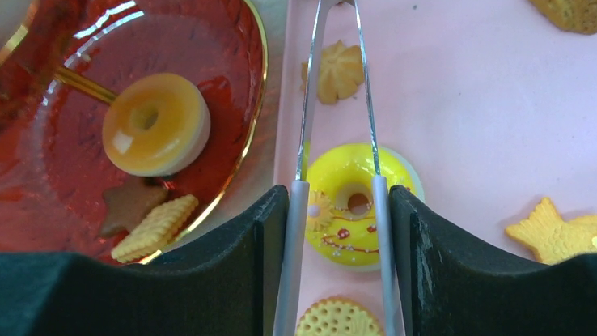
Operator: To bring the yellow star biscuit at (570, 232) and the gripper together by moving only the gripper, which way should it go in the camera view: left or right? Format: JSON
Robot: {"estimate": "right"}
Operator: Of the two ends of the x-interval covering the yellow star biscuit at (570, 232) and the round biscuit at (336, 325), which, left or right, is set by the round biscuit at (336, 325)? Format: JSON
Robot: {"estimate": "left"}
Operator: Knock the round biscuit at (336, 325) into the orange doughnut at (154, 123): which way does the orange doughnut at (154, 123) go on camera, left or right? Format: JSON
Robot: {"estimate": "left"}
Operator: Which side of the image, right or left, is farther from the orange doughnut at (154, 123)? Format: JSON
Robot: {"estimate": "right"}
